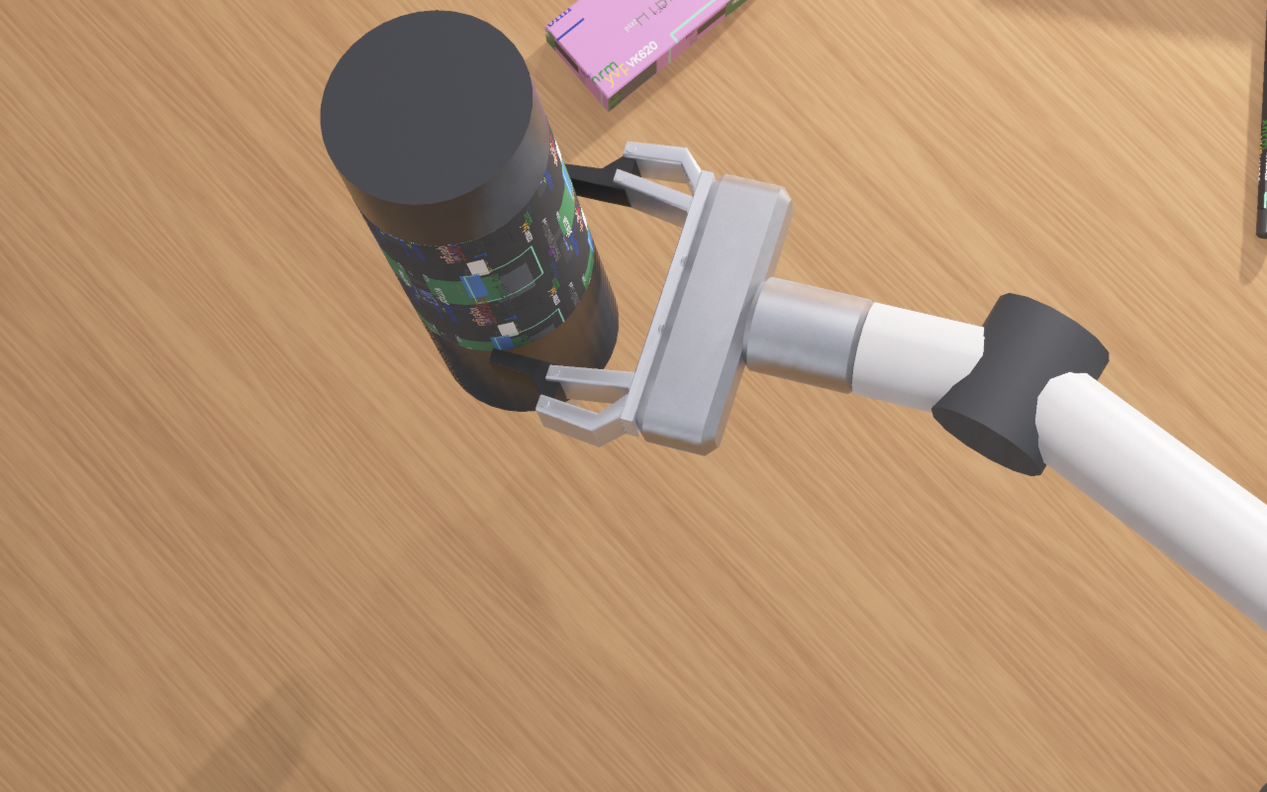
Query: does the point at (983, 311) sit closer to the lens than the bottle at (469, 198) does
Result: no
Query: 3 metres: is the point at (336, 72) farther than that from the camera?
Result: no
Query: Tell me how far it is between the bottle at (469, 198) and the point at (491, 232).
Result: approx 0.03 metres
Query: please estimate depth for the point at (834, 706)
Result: The point at (834, 706) sits about 1.41 metres away.
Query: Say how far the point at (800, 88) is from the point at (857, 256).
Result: My estimate is 0.10 metres.
